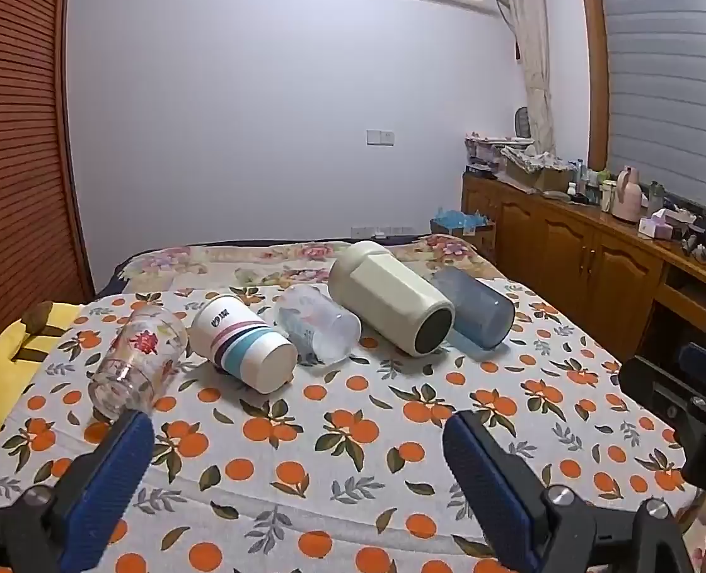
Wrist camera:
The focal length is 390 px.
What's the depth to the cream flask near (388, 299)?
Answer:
15.7 inches.
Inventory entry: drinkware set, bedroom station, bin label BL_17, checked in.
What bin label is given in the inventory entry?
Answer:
The bin label is BL_17.
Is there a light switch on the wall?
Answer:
Yes, there is.
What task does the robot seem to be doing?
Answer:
Handling or sorting cups
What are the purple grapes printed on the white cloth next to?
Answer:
They're orange fruits, not grapes, printed beside leaves.
